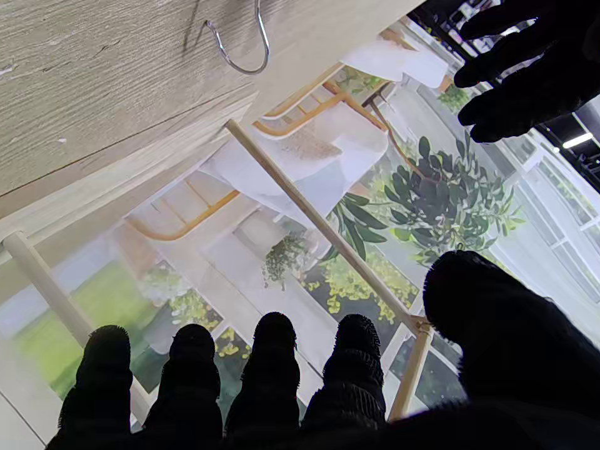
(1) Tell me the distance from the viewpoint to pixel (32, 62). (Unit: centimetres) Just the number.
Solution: 16
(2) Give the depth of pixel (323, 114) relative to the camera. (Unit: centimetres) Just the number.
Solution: 69
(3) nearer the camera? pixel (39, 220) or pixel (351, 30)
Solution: pixel (39, 220)
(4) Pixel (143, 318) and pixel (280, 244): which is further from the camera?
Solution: pixel (280, 244)
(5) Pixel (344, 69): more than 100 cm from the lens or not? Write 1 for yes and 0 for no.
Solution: 0
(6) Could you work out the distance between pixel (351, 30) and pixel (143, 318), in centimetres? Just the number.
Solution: 56
